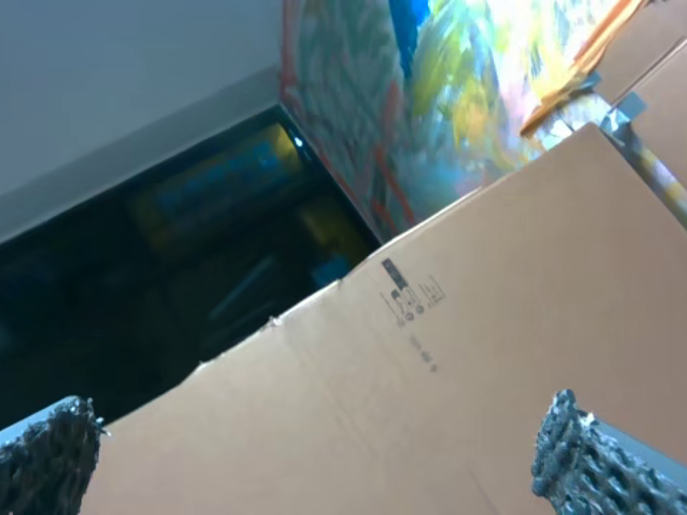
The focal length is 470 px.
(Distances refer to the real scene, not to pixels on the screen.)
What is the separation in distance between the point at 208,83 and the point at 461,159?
1600mm

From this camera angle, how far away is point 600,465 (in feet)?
0.26

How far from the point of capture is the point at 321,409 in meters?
0.81

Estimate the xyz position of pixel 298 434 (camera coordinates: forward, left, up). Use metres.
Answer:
(0.798, 0.079, -0.305)

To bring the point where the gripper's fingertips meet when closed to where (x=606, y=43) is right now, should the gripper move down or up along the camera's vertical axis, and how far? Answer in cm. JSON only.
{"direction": "up", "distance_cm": 48.7}

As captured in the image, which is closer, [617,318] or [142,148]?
[617,318]

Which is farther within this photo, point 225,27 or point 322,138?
point 322,138

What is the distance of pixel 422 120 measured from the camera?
5.821 ft

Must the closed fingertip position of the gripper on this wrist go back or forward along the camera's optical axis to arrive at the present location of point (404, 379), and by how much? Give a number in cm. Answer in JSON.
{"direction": "forward", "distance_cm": 75.2}

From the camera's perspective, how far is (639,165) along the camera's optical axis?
1.07m

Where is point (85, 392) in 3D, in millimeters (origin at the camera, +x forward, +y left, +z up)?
(2388, 1371, -717)

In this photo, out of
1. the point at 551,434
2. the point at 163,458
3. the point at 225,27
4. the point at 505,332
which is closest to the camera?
the point at 551,434

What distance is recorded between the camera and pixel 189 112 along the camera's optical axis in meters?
2.64

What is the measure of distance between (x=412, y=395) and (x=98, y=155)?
238.8 centimetres

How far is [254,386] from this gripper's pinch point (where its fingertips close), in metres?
0.76

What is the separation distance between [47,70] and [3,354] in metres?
1.50

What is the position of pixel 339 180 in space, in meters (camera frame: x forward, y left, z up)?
(2.870, 0.027, 0.471)

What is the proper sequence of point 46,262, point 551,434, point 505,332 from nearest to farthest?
point 551,434, point 505,332, point 46,262

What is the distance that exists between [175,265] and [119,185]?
2.050 feet

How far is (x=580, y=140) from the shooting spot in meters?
1.04

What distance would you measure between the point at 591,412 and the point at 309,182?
2252 millimetres

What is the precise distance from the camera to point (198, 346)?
8.296ft

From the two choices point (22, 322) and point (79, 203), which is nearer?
point (22, 322)

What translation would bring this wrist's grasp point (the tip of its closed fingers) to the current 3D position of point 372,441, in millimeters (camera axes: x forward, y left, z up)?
(713, -55, -286)

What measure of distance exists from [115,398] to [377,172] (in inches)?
71.23

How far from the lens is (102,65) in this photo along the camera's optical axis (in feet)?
7.04

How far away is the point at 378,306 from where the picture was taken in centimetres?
88.5
